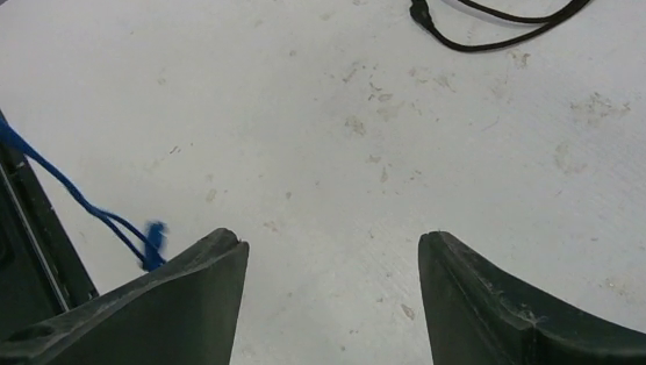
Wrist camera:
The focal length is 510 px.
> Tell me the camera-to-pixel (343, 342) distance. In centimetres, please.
approx. 31.2 centimeters
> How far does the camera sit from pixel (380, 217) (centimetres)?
approx. 34.5 centimeters
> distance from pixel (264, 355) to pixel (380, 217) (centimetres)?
approx. 11.7 centimeters
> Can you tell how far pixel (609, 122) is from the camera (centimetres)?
approx. 33.3 centimeters
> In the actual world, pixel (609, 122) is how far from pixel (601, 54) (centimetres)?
approx. 6.0 centimeters
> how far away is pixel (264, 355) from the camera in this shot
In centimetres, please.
approx. 32.2 centimeters
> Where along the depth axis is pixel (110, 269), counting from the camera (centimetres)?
approx. 38.6 centimeters
